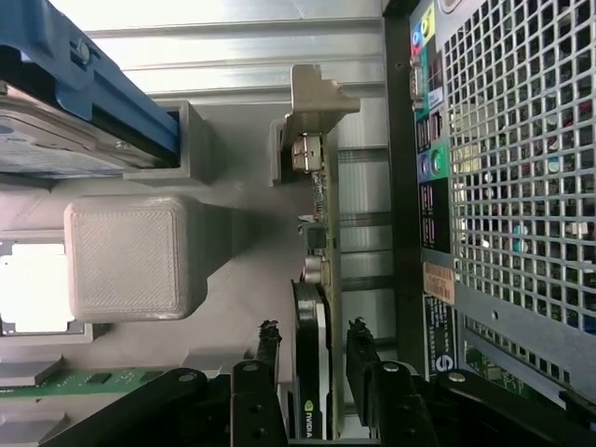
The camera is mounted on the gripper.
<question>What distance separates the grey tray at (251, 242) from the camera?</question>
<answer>22.1 cm</answer>
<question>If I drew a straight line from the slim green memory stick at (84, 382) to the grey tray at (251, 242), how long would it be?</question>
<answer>12.2 cm</answer>
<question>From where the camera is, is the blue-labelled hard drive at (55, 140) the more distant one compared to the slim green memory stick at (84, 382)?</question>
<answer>No</answer>
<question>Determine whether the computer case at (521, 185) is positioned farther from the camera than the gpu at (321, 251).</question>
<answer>No</answer>
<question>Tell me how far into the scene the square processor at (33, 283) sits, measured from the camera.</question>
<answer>20.1 cm</answer>
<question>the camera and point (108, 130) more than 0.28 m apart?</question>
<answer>No</answer>
